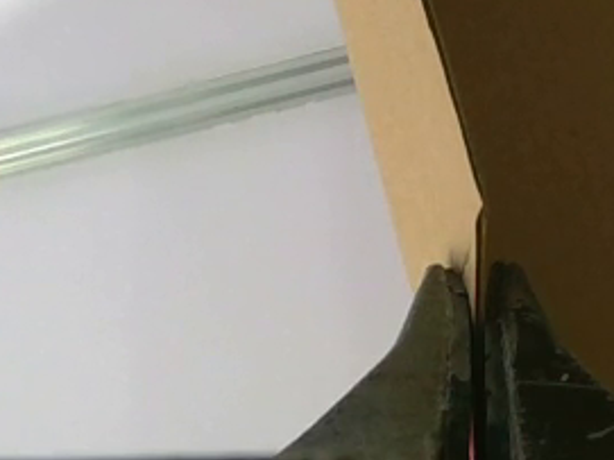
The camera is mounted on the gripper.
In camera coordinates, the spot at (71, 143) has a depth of 90.8 centimetres.
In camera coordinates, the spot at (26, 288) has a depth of 86.5 centimetres.
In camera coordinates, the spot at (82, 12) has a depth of 82.2 centimetres.
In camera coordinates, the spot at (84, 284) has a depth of 85.0 centimetres.
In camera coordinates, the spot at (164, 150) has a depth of 89.5 centimetres.
